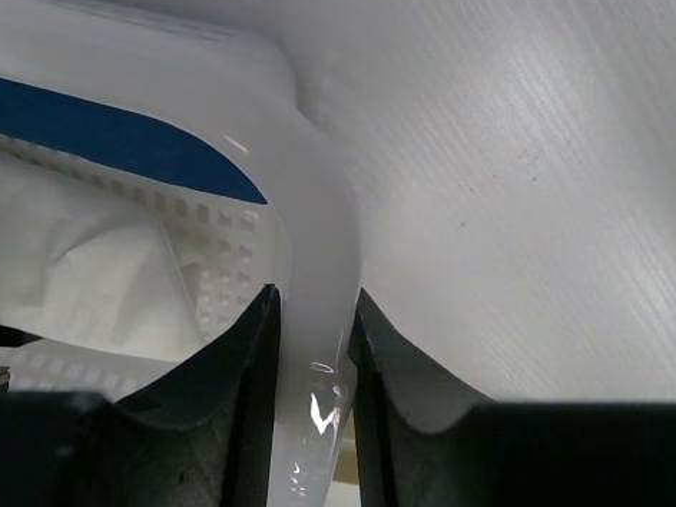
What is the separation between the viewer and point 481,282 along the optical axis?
0.232m

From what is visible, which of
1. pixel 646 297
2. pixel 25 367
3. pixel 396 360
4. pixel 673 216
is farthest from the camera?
pixel 25 367

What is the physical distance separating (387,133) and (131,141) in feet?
0.289

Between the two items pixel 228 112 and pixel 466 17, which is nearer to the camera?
pixel 228 112

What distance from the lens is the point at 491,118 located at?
0.185m

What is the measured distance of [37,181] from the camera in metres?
0.212

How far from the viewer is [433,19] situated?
168mm

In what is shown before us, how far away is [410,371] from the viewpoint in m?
0.090

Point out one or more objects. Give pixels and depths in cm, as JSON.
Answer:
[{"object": "table", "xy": [550, 103], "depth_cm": 17.8}]

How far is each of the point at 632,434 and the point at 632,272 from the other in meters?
0.205

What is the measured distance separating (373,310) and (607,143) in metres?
0.111

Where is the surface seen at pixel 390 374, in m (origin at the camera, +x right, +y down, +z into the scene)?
(0.008, 0.019, 0.089)

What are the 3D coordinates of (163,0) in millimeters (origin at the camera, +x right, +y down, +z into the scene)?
(-58, -84, 181)

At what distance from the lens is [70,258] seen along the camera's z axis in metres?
0.216

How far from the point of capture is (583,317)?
234 mm

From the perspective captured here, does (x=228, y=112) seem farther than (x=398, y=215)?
No

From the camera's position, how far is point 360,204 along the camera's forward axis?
21.8 centimetres

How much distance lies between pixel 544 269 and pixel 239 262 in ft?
0.400
